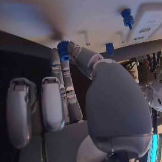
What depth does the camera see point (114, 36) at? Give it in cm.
14 centimeters

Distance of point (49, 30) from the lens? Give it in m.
0.09 meters

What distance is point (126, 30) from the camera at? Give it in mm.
123 millimeters

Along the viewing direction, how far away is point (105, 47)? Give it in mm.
202 millimeters

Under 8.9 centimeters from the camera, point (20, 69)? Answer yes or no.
no

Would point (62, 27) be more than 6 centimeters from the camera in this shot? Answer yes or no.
yes

